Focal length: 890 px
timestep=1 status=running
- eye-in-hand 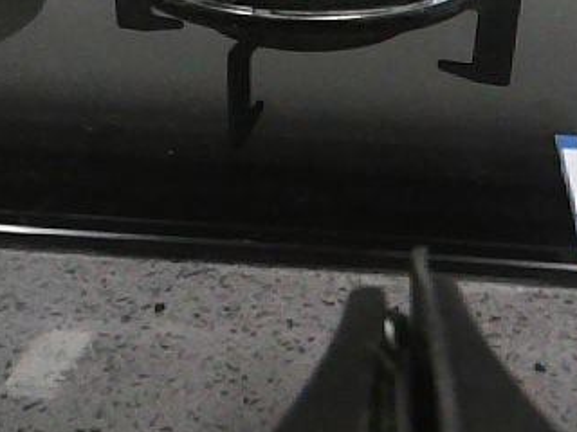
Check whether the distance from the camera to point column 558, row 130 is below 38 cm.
yes
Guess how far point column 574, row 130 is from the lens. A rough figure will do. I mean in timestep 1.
about 29 cm
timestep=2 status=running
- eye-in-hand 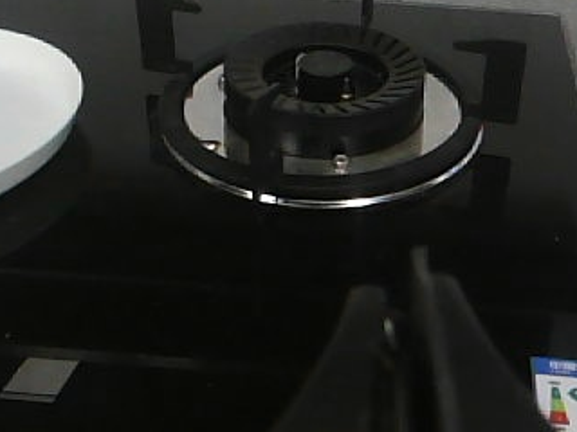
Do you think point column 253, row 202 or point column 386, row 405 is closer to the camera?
point column 386, row 405
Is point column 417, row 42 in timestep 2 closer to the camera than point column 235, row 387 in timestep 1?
no
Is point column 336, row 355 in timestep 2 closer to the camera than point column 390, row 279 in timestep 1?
yes
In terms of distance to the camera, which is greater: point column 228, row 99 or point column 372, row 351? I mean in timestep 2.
point column 228, row 99
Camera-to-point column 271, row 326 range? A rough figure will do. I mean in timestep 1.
about 22 cm
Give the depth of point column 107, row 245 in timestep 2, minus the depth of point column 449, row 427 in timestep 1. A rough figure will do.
33 cm
